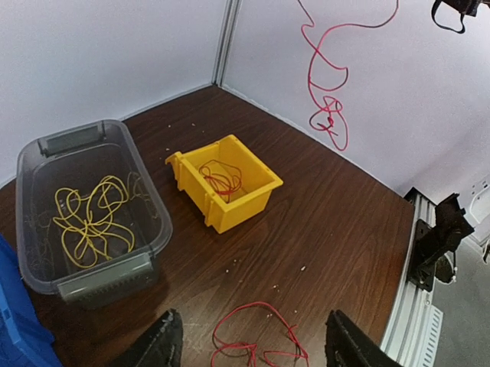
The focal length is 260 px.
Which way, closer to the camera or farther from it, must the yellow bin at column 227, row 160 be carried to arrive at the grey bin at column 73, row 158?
Closer
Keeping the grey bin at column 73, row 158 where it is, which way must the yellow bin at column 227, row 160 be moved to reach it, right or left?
Left
